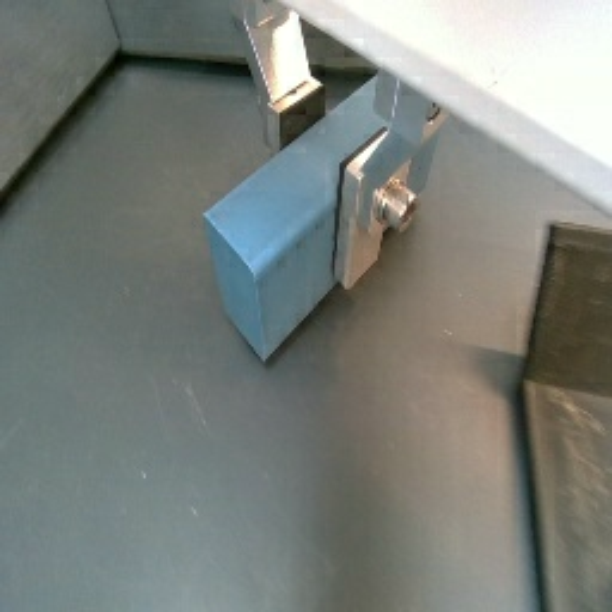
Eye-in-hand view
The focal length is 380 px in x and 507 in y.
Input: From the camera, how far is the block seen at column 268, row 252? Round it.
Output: The camera is 12 centimetres from the block seen at column 268, row 252.
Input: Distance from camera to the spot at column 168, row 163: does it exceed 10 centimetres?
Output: yes
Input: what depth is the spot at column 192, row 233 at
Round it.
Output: The camera is 18 centimetres from the spot at column 192, row 233.
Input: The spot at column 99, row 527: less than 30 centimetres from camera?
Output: yes
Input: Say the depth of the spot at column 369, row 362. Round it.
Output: That's 14 centimetres.
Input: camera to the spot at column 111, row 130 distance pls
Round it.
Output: 23 centimetres, roughly.
